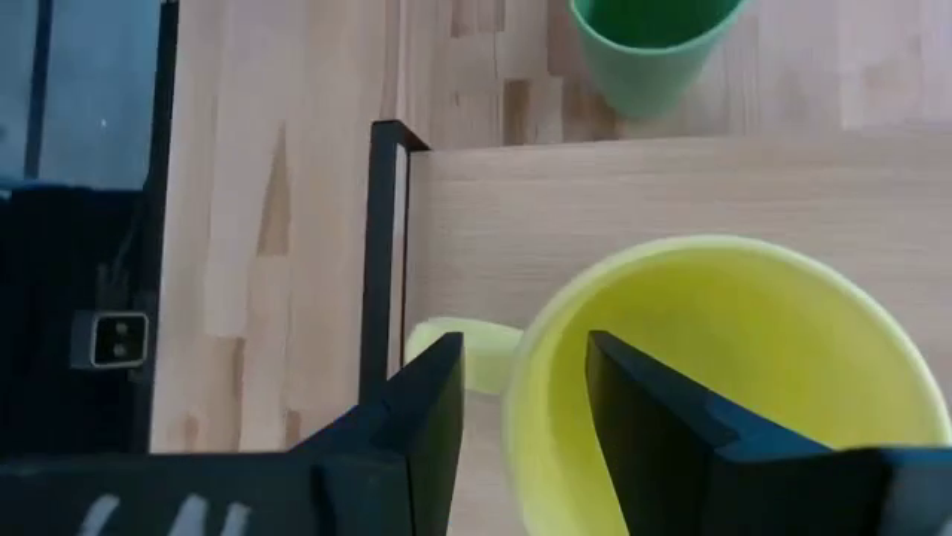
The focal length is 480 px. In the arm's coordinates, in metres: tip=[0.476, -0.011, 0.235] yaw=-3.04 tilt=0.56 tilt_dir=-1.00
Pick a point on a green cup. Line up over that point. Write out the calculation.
Green cup: at (649, 37)
Going straight down, the gripper lands at: (593, 340)
Offset right in the picture ≈ 0.044 m
Offset up in the picture ≈ 0.204 m
Picture right, in the arm's axes = (cos(yaw), sin(yaw)) = (cos(-3.04), sin(-3.04)) = (-0.995, -0.101)
Picture up, in the arm's axes = (-sin(yaw), cos(yaw)) = (0.101, -0.995)
Move = offset right · picture right + offset up · picture up = 0.044 · (-0.995, -0.101) + 0.204 · (0.101, -0.995) = (-0.023, -0.207) m
Goal = tip + move = (0.476, -0.011) + (-0.023, -0.207) = (0.453, -0.218) m
Length of the move = √((-0.023)² + (-0.207)²) = 0.208 m
Lined up to begin with (within 0.02 m)? 0.208 ≥ 0.02, so no
